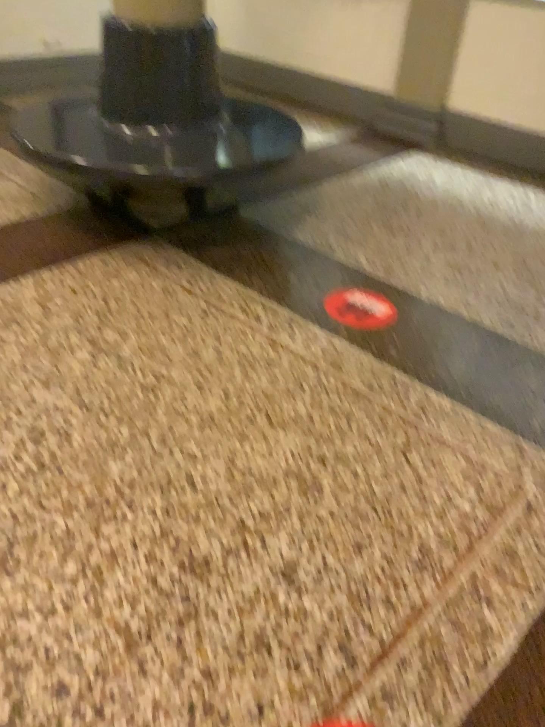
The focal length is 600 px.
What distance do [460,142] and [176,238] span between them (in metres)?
2.51

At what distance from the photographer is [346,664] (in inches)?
50.0

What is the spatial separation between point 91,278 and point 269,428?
1146 mm

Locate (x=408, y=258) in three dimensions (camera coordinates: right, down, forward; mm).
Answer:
(661, -468, 2912)

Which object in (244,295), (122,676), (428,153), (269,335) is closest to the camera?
(122,676)

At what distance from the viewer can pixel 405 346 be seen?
228 cm

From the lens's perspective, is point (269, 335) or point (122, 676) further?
point (269, 335)

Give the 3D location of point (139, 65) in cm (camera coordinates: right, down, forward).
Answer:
(-56, -123, 257)

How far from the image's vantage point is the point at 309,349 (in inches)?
87.6

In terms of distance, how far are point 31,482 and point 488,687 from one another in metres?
1.20

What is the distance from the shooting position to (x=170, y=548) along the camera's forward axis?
1474 mm

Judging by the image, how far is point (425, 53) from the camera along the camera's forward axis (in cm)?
425

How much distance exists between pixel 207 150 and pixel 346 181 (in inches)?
55.8

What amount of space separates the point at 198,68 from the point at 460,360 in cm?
167

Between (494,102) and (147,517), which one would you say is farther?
(494,102)

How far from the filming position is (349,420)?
6.28 ft

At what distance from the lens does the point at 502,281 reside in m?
2.79

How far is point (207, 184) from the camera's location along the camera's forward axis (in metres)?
2.52

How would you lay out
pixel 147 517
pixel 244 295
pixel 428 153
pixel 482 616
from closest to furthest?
pixel 482 616 → pixel 147 517 → pixel 244 295 → pixel 428 153

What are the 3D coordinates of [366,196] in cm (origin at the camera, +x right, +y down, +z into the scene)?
(56, -95, 359)

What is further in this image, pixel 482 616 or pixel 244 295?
pixel 244 295

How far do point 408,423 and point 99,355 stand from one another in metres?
1.07

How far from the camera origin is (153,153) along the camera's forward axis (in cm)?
252
